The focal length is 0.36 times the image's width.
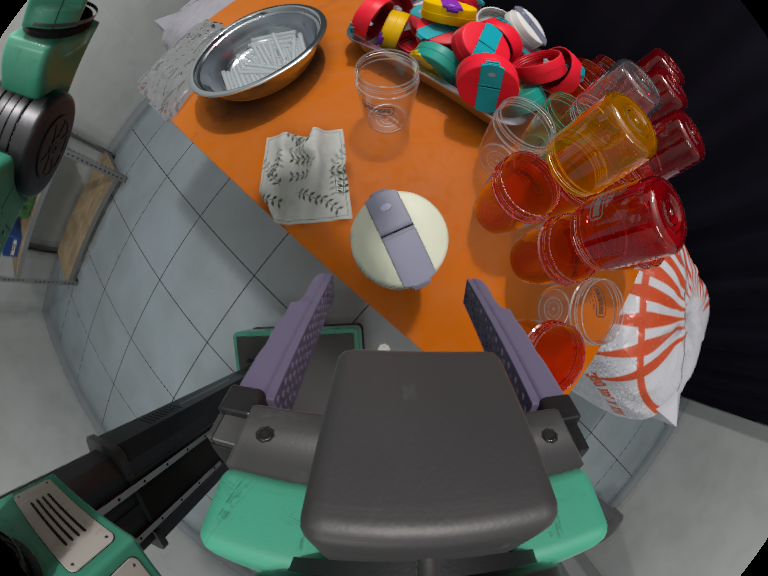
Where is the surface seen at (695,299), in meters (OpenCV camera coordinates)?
(0.797, 0.029, 0.378)

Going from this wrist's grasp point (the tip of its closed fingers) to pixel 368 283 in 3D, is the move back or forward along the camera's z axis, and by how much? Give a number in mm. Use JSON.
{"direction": "forward", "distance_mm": 182}

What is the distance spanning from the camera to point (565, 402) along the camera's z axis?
0.070 metres

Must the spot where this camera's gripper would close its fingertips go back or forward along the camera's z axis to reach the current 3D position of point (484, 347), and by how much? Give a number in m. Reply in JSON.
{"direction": "back", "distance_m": 0.043}

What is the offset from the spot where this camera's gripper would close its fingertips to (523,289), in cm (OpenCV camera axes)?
(18.3, 0.2, 18.0)

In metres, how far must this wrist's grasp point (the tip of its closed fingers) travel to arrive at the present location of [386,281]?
0.052

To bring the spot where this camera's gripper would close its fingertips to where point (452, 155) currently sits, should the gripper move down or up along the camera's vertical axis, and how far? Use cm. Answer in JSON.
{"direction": "up", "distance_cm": 18.9}

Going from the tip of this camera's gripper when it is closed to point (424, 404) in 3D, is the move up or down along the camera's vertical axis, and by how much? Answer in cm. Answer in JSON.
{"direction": "down", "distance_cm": 1.7}

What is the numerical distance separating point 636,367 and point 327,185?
689 millimetres

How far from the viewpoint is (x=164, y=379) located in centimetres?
106.8

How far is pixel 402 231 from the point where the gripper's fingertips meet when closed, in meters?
0.068

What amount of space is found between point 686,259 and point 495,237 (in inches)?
23.69

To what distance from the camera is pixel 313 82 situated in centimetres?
36.3

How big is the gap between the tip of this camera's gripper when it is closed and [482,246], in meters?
0.226

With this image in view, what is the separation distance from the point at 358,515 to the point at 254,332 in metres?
0.919

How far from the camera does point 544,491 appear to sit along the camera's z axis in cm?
2.3

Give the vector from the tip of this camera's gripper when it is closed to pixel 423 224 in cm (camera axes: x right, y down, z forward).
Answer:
(2.2, -5.2, 5.1)

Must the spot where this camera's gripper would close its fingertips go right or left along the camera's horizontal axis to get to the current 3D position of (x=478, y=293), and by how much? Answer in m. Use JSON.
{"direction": "right", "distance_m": 0.042}

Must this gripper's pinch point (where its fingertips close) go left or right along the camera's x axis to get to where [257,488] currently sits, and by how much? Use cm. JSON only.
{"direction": "left", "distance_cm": 3.4}

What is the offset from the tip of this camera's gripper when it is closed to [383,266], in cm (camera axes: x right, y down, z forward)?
(-1.0, -1.7, 5.1)
